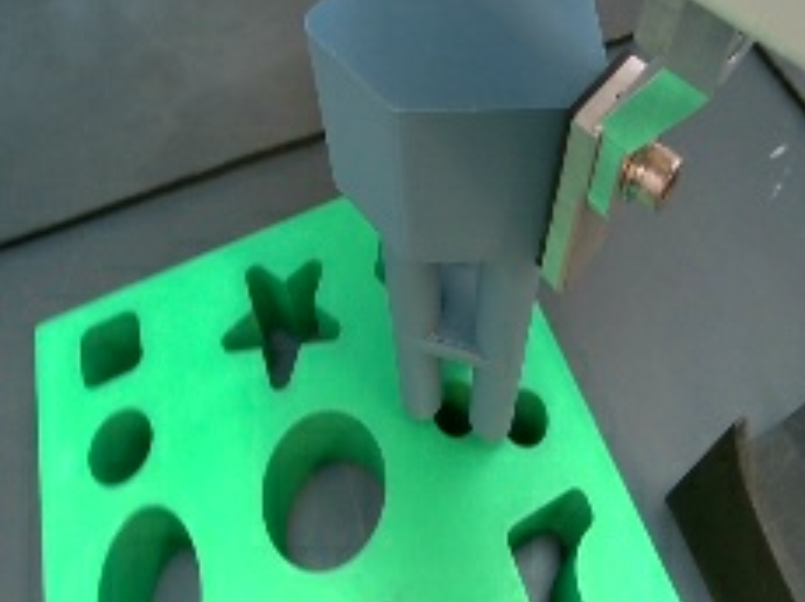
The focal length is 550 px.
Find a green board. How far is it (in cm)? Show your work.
Pixel: (166, 428)
Edges: (43, 458), (607, 458)
Span in the image = 607 − 43 = 564 px
Real span ≈ 25.1 cm
Depth = focal length × real span ÷ span in the image = 550 × 25.1 ÷ 564 = 24.5 cm
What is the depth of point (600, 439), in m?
0.252
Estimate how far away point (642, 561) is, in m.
0.230
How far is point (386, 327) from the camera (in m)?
0.273
